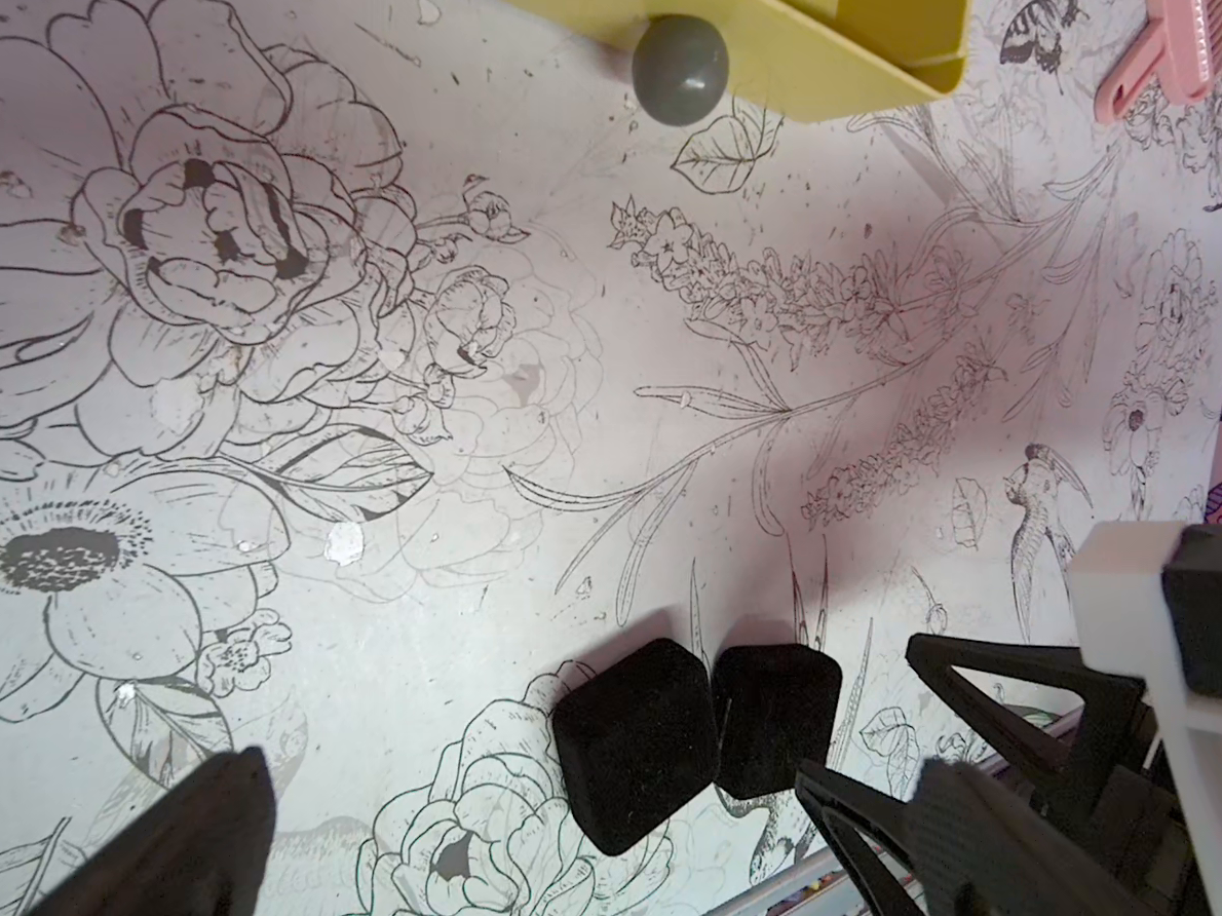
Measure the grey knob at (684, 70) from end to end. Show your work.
True size ≈ 2.7 cm
Opposite edges: (632, 70), (728, 70)
Apparent size = 728 - 632 = 96 px
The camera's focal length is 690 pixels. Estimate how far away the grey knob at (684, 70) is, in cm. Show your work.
Distance from the camera = focal length * true size / apparent size = 690 * 2.7 / 96 = 19.4 cm
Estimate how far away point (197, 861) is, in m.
0.079
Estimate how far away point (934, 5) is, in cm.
22.8
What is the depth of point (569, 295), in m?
0.231
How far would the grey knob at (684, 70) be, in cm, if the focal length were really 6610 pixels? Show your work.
Distance from the camera = focal length * true size / apparent size = 6610 * 2.7 / 96 = 185.9 cm
